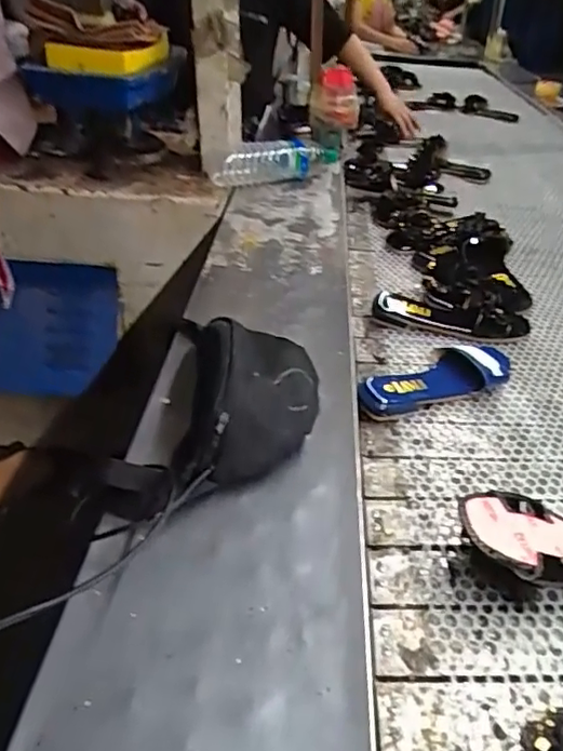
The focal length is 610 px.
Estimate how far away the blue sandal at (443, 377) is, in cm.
82.5
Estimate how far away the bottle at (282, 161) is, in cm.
150.5
